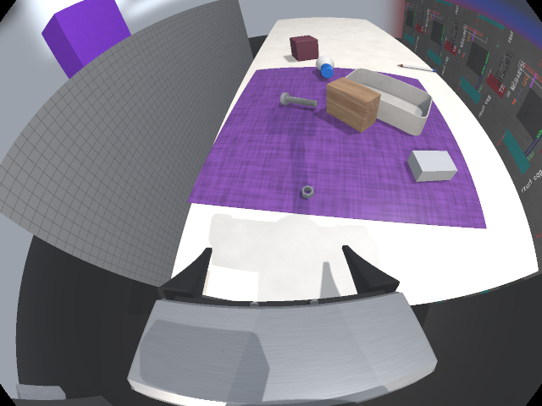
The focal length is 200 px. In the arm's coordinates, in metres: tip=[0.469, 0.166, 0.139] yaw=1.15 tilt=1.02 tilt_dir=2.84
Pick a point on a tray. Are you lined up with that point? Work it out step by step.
Tray: pixel (397, 97)
Going straight down, the gripper lands at: (284, 261)
Gap right in the image ≈ 0.242 m
Gap up in the image ≈ 0.275 m
Image right, in the arm's axes = (cos(yaw), sin(yaw)) = (cos(1.15), sin(1.15)) = (0.408, 0.913)
Image up, in the arm's axes = (-sin(yaw), cos(yaw)) = (-0.913, 0.408)
Move = gap right × image right + gap up × image up = 0.242 × (0.408, 0.913) + 0.275 × (-0.913, 0.408) = (-0.152, 0.333) m
Goal = tip + move = (0.469, 0.166) + (-0.152, 0.333) = (0.317, 0.499) m
Length of the move = √((-0.152)² + 0.333²) = 0.366 m
Lined up (within 0.02 m)? 0.366 ≥ 0.02, so no
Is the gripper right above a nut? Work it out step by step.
Nut: pixel (307, 189)
Going straight down, the gripper lands at: (284, 261)
Gap right in the image ≈ 0.033 m
Gap up in the image ≈ 0.081 m
Image right, in the arm's axes = (cos(yaw), sin(yaw)) = (cos(1.15), sin(1.15)) = (0.408, 0.913)
Image up, in the arm's axes = (-sin(yaw), cos(yaw)) = (-0.913, 0.408)
Move = gap right × image right + gap up × image up = 0.033 × (0.408, 0.913) + 0.081 × (-0.913, 0.408) = (-0.060, 0.063) m
Goal = tip + move = (0.469, 0.166) + (-0.060, 0.063) = (0.409, 0.229) m
Length of the move = √((-0.060)² + 0.063²) = 0.087 m
Lined up (within 0.02 m)? 0.087 ≥ 0.02, so no
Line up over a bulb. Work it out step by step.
Bulb: pixel (325, 66)
Going straight down, the gripper lands at: (284, 261)
Gap right in the image ≈ 0.112 m
Gap up in the image ≈ 0.359 m
Image right, in the arm's axes = (cos(yaw), sin(yaw)) = (cos(1.15), sin(1.15)) = (0.408, 0.913)
Image up, in the arm's axes = (-sin(yaw), cos(yaw)) = (-0.913, 0.408)
Move = gap right × image right + gap up × image up = 0.112 × (0.408, 0.913) + 0.359 × (-0.913, 0.408) = (-0.282, 0.249) m
Goal = tip + move = (0.469, 0.166) + (-0.282, 0.249) = (0.187, 0.415) m
Length of the move = √((-0.282)² + 0.249²) = 0.376 m
Lined up to begin with (within 0.02 m)? 0.376 ≥ 0.02, so no
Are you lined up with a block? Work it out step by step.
Block: pixel (431, 165)
Going straight down, the gripper lands at: (284, 261)
Gap right in the image ≈ 0.198 m
Gap up in the image ≈ 0.088 m
Image right, in the arm's axes = (cos(yaw), sin(yaw)) = (cos(1.15), sin(1.15)) = (0.408, 0.913)
Image up, in the arm's axes = (-sin(yaw), cos(yaw)) = (-0.913, 0.408)
Move = gap right × image right + gap up × image up = 0.198 × (0.408, 0.913) + 0.088 × (-0.913, 0.408) = (0.000, 0.217) m
Goal = tip + move = (0.469, 0.166) + (0.000, 0.217) = (0.469, 0.383) m
Length of the move = √(0.000² + 0.217²) = 0.217 m
Lined up (within 0.02 m)? 0.217 ≥ 0.02, so no
